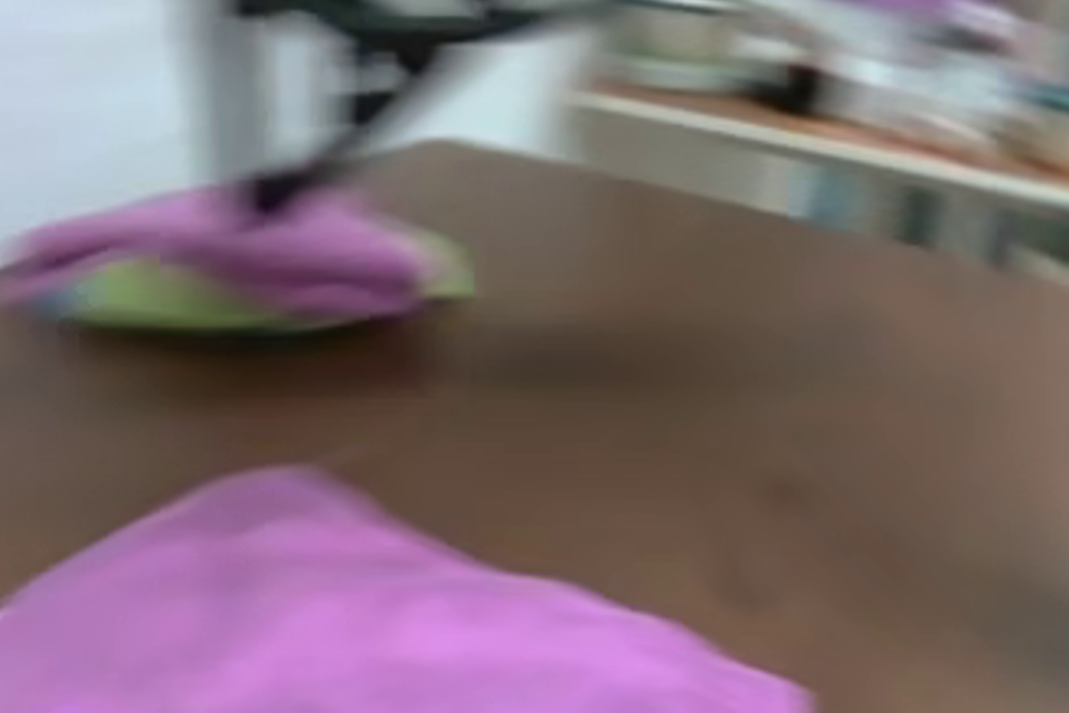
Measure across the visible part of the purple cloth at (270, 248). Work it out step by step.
Real size ≈ 25.9 cm
Endpoints: (30, 234), (425, 258)
Size in pixels = sqrt((425 - 30)^2 + (258 - 234)^2) = 396 px
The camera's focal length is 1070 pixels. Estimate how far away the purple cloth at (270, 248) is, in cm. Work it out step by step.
Depth = focal length * real size / size in pixels = 1070 * 25.9 / 396 = 70.0 cm
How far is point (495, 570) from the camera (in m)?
0.475
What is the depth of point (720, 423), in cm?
62.3
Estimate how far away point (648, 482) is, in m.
0.555
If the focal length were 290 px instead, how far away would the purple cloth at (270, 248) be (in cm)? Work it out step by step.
Depth = focal length * real size / size in pixels = 290 * 25.9 / 396 = 19.0 cm
